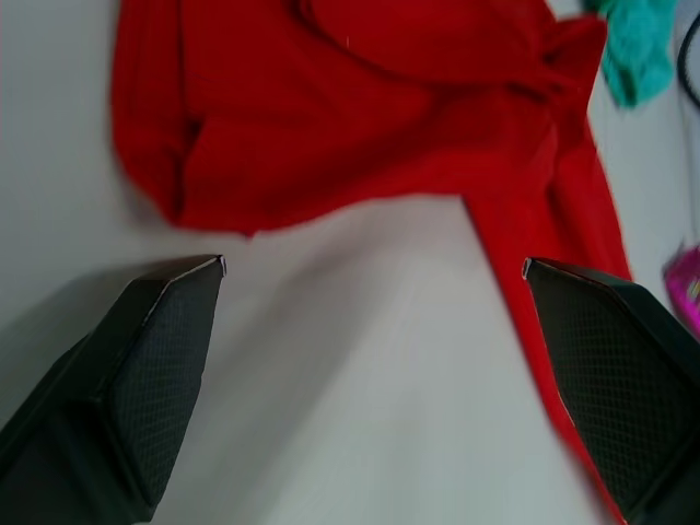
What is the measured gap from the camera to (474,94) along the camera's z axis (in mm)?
183

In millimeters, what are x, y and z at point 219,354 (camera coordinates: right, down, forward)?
(-30, 21, 96)

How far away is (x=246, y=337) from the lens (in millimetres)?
101

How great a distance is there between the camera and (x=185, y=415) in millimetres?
75

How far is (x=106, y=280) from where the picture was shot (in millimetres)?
84

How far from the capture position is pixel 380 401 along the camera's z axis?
0.414 feet

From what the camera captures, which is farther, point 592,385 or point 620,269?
point 620,269

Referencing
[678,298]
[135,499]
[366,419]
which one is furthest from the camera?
[678,298]

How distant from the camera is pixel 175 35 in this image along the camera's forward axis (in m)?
0.093

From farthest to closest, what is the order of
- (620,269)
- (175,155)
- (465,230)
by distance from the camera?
(620,269) → (465,230) → (175,155)

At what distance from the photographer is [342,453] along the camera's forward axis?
11.4cm

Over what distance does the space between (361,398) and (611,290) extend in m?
0.074

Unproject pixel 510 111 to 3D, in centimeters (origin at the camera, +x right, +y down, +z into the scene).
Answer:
(7.5, -7.0, 19.9)

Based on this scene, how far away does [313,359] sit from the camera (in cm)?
11.4

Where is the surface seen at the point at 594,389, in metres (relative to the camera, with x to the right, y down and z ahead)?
(0.042, 0.022, 0.073)

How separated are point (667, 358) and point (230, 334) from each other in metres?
0.082

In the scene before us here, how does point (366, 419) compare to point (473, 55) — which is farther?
point (473, 55)

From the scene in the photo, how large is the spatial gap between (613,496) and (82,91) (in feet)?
0.396

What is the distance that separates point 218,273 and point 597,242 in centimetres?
22.9

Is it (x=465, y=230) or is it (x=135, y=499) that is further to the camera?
(x=465, y=230)

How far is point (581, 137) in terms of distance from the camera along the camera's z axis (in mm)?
241

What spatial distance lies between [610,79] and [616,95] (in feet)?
0.062
